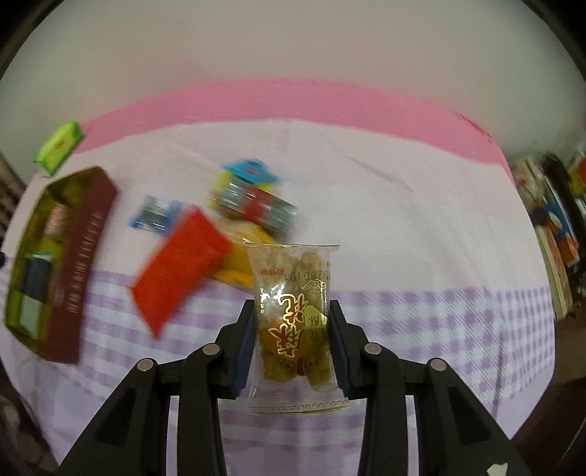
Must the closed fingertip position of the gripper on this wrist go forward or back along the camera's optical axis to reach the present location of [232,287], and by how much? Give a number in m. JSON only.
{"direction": "forward", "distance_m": 0.054}

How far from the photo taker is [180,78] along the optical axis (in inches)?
12.59

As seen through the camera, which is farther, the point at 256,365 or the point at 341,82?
the point at 341,82

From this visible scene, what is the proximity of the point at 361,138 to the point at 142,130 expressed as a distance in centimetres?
36.2

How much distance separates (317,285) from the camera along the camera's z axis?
0.106 meters

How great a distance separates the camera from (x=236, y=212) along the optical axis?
168 mm

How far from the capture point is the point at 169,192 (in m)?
0.227

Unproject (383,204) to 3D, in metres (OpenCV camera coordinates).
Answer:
(0.100, -0.048, 0.229)

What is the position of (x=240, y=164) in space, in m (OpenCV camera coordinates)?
(-0.050, -0.081, 0.205)

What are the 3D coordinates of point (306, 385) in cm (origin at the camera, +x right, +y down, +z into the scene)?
(0.7, 6.6, 9.3)

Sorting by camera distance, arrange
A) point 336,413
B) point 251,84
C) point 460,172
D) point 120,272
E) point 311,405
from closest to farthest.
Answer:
point 311,405, point 336,413, point 120,272, point 460,172, point 251,84

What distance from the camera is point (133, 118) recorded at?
1.024 ft

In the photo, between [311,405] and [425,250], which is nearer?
[311,405]

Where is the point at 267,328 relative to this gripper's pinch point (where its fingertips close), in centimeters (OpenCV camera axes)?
(-1.3, 0.2, -2.7)

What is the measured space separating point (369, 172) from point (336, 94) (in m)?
0.202

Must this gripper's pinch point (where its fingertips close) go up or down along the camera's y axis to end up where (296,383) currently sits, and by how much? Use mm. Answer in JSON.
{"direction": "down", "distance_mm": 28}

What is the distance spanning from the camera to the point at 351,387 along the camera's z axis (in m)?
0.064

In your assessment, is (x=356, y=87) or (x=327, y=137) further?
(x=356, y=87)

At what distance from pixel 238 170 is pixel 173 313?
0.143 meters

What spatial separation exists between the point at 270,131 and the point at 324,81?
0.201 meters

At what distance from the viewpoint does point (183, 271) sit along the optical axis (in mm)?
159

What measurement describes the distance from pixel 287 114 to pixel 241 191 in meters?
0.209

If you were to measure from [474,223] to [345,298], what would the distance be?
0.722 ft

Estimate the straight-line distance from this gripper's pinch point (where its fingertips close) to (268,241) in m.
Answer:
0.062

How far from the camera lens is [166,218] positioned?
20.1cm

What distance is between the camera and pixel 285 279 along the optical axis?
107 mm

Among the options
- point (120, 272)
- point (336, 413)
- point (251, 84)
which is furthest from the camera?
point (251, 84)
